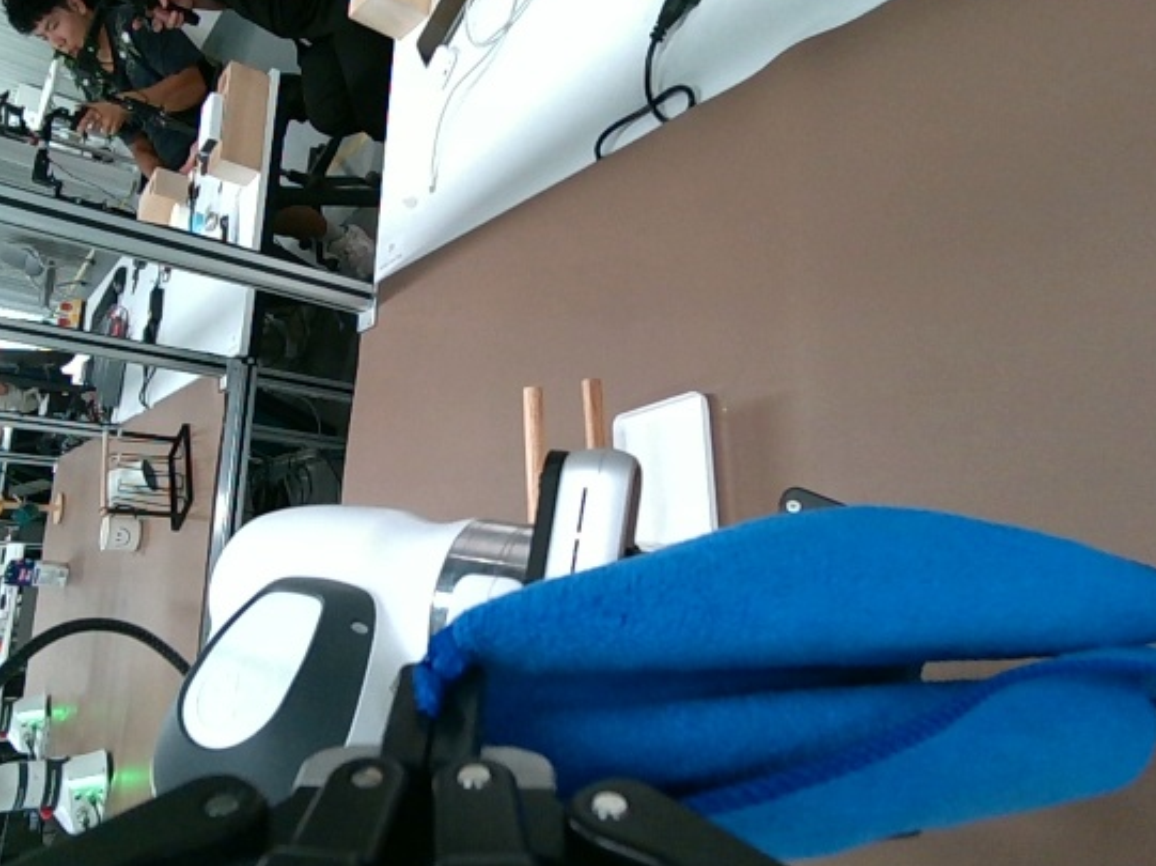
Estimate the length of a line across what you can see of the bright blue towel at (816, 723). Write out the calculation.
Physical span ≈ 6.0 cm
Edges: (771, 517), (843, 847)
Span in the image = √((843 - 771)² + (847 - 517)²) = 338 px
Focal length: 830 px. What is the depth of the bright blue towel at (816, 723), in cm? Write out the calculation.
Depth = focal length · physical span / span in the image = 830 · 6.0 / 338 = 14.7 cm
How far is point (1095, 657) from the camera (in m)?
0.16
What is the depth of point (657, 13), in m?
0.85
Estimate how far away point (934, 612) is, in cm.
15.5
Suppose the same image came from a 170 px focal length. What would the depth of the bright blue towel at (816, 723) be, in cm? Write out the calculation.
Depth = focal length · physical span / span in the image = 170 · 6.0 / 338 = 3.0 cm
